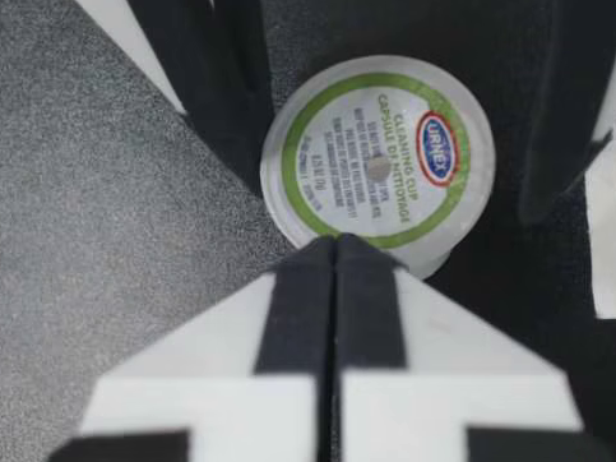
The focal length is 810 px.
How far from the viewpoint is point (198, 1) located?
11.4 cm

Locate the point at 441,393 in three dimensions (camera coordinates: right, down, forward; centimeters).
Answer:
(1.2, 1.4, 7.0)

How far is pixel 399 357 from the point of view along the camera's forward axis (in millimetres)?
76

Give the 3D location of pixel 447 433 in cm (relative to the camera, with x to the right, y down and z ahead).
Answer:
(1.1, 1.6, 6.5)

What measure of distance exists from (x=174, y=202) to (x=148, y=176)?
1.1 cm

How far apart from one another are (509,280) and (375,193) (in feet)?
0.226

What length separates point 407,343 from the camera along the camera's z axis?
0.079 meters

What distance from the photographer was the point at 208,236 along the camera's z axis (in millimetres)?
206

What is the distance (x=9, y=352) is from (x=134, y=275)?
37 millimetres

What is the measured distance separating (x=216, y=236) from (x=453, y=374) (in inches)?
5.44

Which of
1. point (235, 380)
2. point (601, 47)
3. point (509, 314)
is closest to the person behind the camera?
point (235, 380)

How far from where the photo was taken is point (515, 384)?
0.071 m

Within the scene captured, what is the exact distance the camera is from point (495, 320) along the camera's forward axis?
18.7 centimetres

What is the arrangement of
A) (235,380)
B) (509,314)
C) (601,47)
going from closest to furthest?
1. (235,380)
2. (601,47)
3. (509,314)

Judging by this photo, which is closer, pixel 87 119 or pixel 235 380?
pixel 235 380

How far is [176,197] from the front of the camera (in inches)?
8.30

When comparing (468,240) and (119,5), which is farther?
(468,240)

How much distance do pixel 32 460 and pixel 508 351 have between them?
0.497 feet

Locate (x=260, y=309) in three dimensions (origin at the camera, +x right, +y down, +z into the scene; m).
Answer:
(-0.005, 0.009, 0.090)

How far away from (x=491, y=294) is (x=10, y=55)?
15.1cm

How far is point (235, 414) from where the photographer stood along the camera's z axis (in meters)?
0.068

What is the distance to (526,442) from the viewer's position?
64 millimetres
